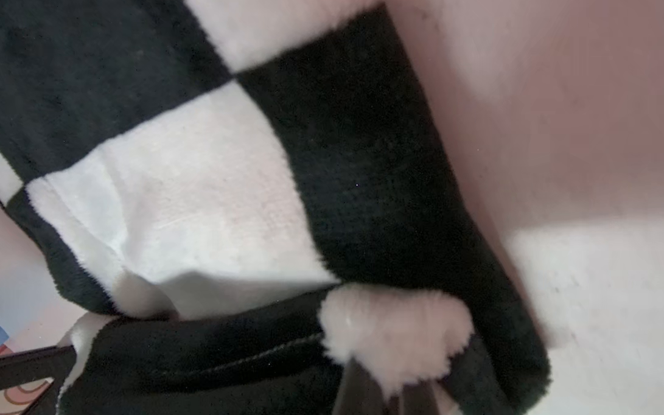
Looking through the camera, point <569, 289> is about 10.0 cm away.
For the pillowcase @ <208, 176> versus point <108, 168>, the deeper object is point <108, 168>.
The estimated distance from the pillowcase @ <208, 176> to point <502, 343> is 8.5 cm.
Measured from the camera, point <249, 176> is 10.8 cm away.
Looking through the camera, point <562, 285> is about 10.0 cm away.
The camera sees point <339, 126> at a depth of 8.3 cm.
